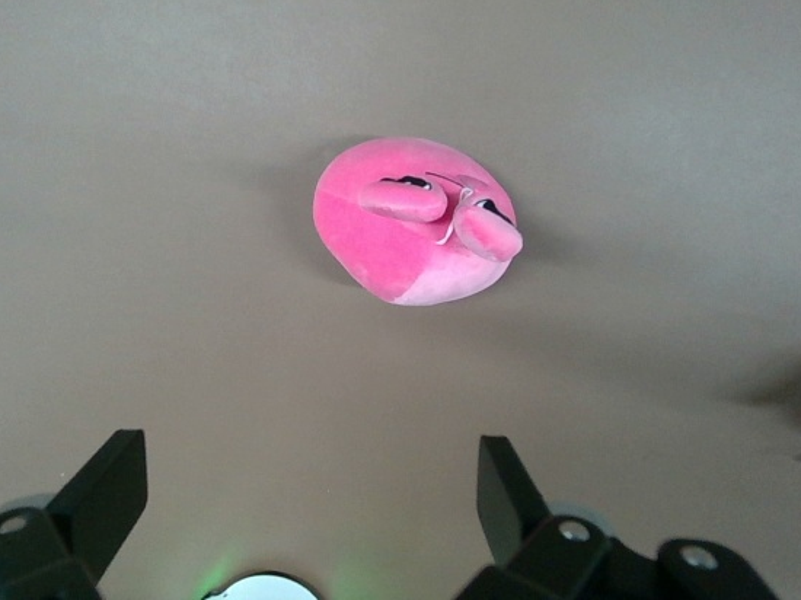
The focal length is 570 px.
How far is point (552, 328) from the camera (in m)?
0.598
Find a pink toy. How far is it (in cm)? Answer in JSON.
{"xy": [415, 223], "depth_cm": 43.2}
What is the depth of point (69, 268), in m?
0.621
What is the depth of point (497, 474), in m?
0.129
